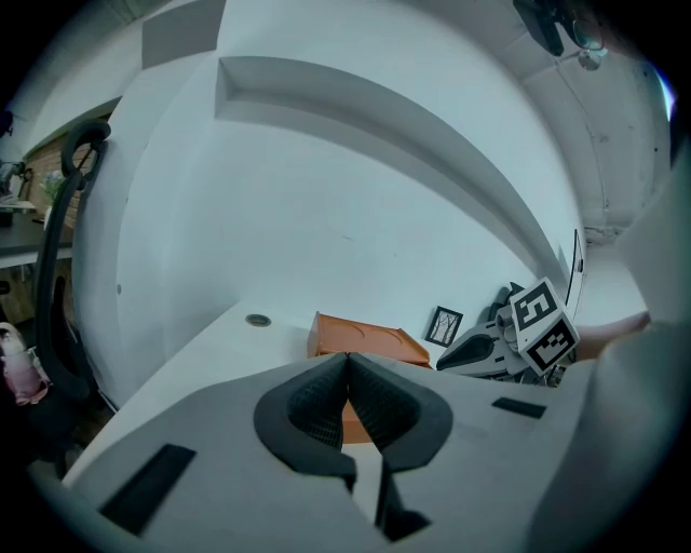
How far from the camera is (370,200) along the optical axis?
1.695 ft

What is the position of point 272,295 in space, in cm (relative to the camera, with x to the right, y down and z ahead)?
(-23.8, 6.3, 50.0)

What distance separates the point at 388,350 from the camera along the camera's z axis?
12.77 inches

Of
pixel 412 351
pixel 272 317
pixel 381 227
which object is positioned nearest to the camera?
pixel 412 351

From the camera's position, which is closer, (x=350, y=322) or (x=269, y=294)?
(x=350, y=322)

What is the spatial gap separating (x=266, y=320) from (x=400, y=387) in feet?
1.515

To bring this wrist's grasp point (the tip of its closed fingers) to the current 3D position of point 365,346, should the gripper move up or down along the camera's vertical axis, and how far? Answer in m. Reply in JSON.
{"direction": "down", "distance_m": 0.092}

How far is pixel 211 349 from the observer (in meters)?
0.242

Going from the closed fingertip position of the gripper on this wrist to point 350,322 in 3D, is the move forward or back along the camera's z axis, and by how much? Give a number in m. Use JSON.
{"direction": "forward", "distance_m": 0.304}

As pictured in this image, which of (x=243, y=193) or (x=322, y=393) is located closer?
(x=322, y=393)

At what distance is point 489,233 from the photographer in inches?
26.25

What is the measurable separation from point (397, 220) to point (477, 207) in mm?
473

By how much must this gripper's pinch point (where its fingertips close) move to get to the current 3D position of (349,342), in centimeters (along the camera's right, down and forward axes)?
(-0.2, 8.1, 20.3)

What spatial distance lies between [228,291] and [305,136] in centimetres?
57.0

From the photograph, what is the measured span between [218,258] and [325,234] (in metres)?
0.356

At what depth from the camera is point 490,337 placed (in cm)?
18.8

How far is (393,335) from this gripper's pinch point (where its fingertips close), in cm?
34.6

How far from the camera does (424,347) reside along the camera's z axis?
0.574 m

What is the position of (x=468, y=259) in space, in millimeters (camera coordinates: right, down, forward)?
(565, -75, 653)

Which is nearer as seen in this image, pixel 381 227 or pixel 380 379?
pixel 380 379

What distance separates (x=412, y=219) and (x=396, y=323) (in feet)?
1.325

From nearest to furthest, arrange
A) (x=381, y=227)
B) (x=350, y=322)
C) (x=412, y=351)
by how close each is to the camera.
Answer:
(x=412, y=351)
(x=350, y=322)
(x=381, y=227)

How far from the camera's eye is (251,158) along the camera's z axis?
412 mm

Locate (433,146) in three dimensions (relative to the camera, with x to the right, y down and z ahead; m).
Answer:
(0.339, -0.504, 0.490)

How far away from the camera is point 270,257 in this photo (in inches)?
18.91

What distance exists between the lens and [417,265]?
1.950 ft

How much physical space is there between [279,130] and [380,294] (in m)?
0.674
